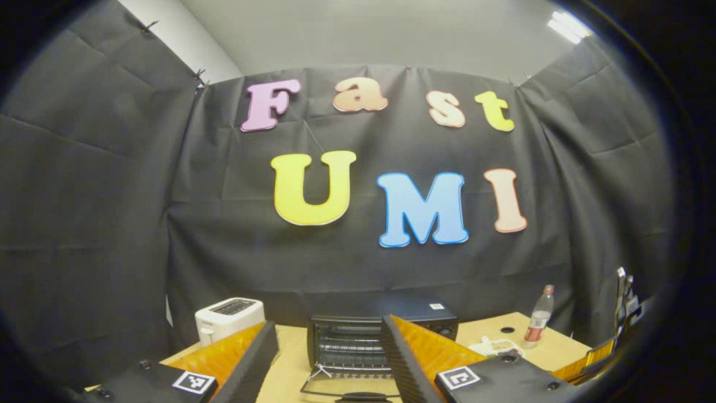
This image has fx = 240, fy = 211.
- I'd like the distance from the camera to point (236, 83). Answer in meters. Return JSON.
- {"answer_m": 1.10}
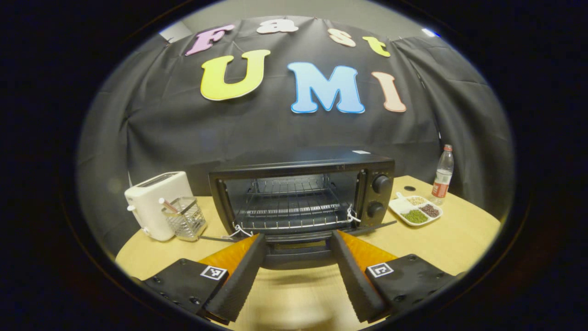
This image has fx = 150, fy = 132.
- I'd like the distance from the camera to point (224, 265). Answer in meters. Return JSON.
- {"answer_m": 0.07}
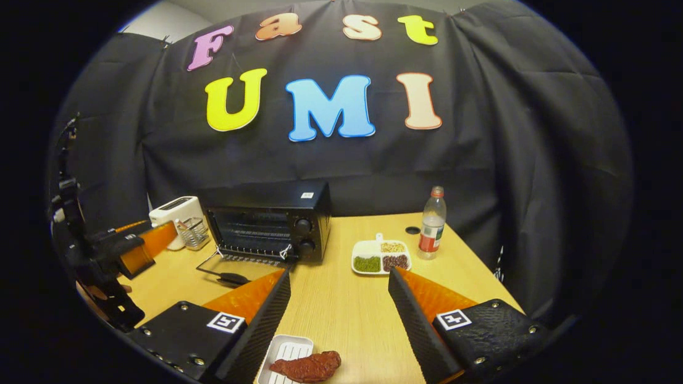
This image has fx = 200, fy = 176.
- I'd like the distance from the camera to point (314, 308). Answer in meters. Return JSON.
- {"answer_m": 0.34}
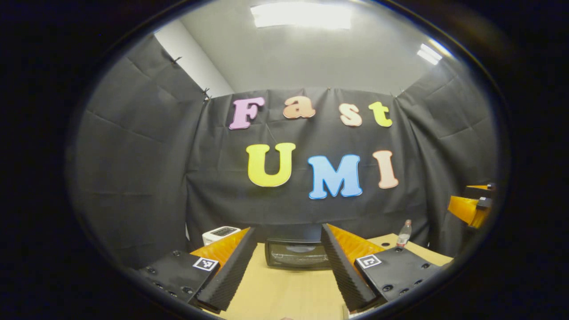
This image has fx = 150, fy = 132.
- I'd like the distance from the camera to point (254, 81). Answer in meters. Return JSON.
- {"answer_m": 2.28}
